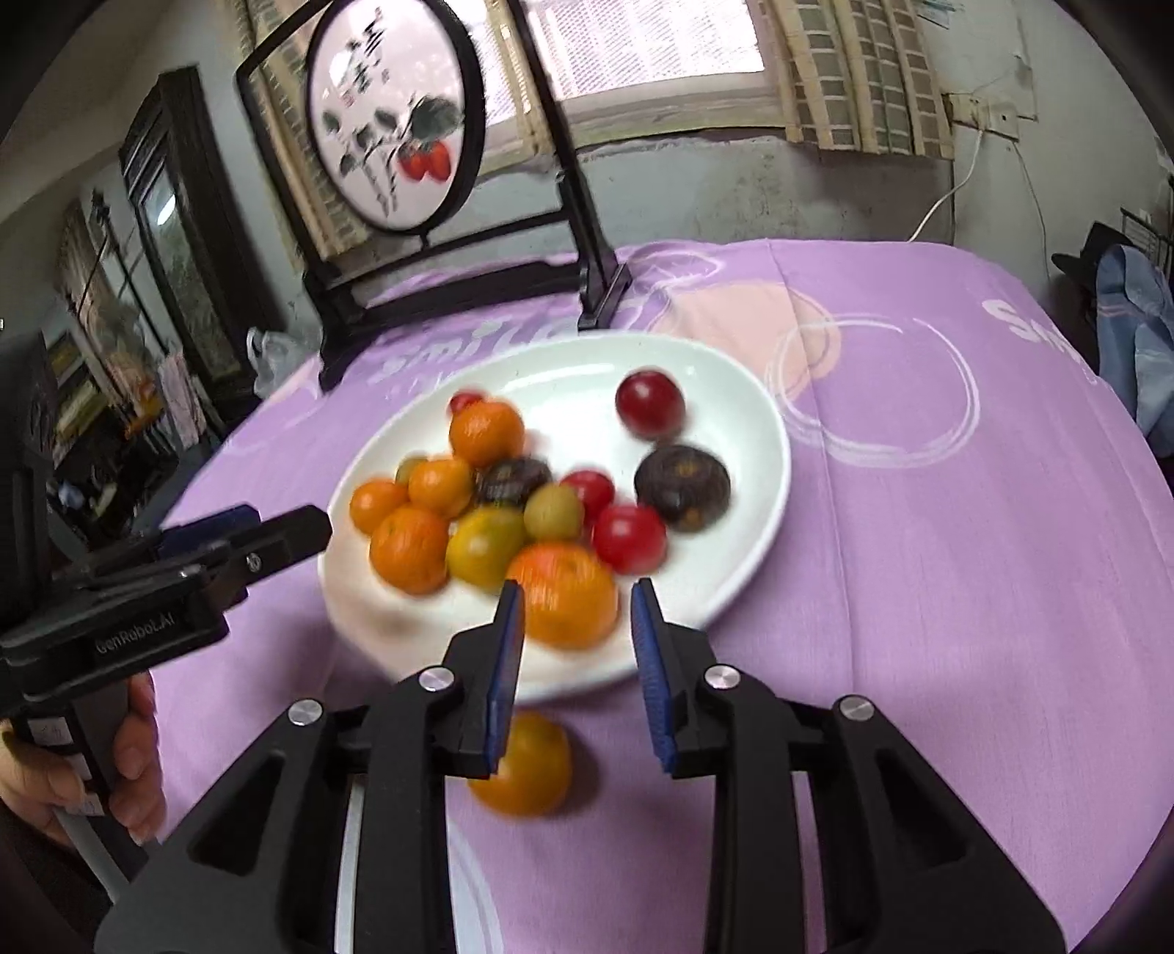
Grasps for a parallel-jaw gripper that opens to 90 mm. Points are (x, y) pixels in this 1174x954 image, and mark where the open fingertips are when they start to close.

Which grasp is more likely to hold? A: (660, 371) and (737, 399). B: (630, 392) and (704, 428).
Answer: B

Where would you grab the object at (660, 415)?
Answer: [[602, 429], [702, 404]]

